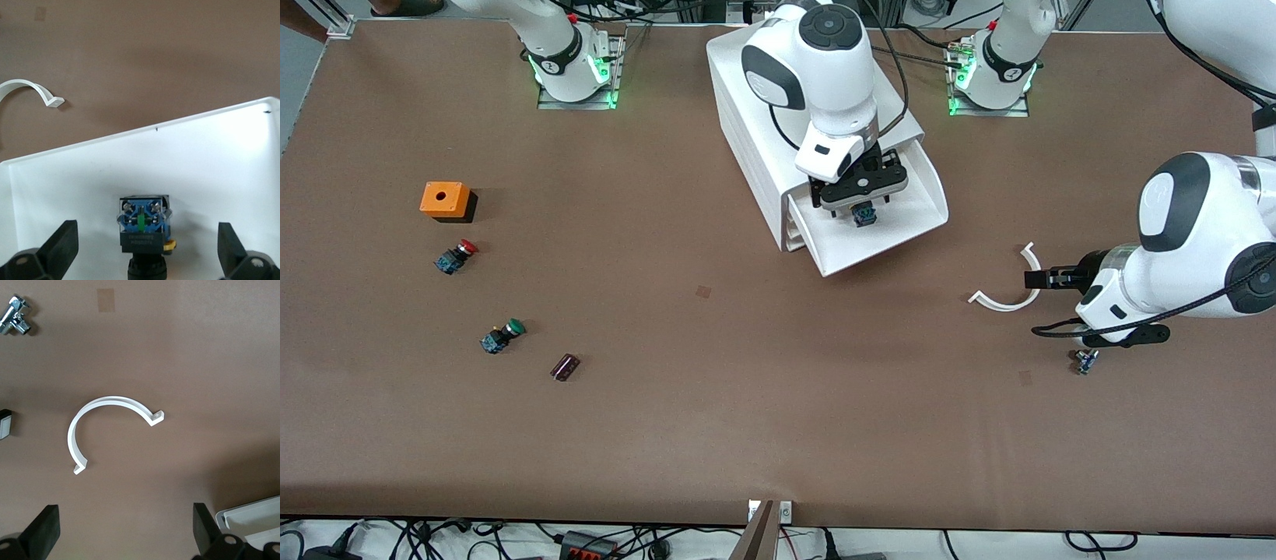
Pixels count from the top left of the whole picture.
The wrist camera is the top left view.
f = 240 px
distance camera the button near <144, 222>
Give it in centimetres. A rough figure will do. approximately 18cm
